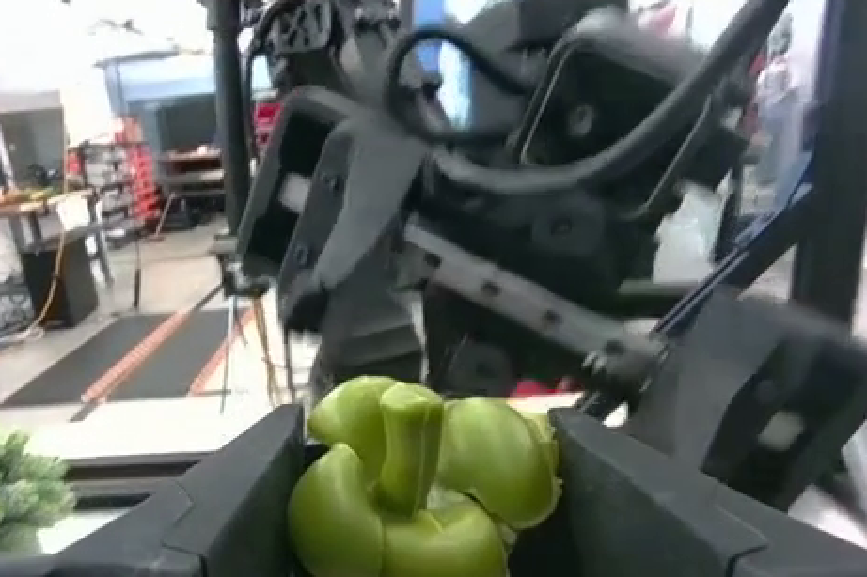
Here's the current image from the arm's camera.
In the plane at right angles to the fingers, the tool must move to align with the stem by 0.4 centimeters left and 1.3 centimeters up.
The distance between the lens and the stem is 9.2 centimeters.
